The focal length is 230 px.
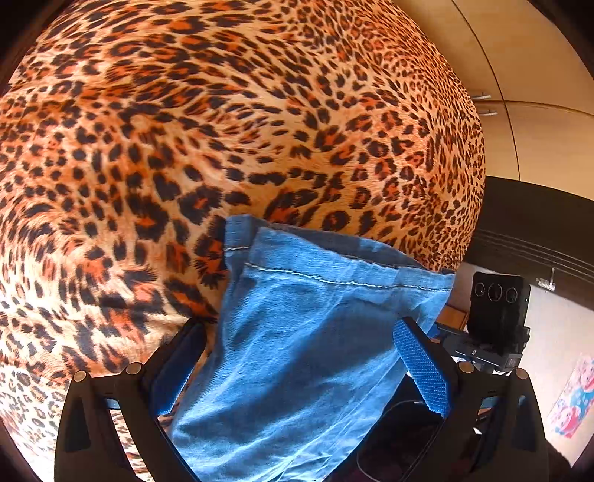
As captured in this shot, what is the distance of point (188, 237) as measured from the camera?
132mm

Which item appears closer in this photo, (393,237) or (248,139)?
(248,139)

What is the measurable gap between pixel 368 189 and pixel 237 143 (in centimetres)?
12.5

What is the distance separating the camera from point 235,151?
0.13 meters

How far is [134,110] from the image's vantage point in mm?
90

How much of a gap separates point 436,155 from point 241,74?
260 millimetres

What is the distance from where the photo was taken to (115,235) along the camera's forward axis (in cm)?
10.4

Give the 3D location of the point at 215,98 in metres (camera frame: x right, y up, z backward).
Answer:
(-0.053, 0.098, -0.115)

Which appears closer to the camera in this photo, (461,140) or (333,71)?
(333,71)

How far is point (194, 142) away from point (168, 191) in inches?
1.33

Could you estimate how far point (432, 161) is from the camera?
9.61 inches

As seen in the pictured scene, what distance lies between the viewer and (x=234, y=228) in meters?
0.14

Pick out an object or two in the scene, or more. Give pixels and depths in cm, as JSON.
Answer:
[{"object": "leopard-print bedspread", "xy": [223, 130], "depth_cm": 12.5}]

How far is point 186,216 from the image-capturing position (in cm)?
12.8

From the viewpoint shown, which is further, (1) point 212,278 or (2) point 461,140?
(2) point 461,140

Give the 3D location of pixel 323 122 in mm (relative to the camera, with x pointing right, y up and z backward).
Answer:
(19, 102, -160)

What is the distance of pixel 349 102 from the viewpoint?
0.17 meters

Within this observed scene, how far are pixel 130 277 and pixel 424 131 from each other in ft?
1.08
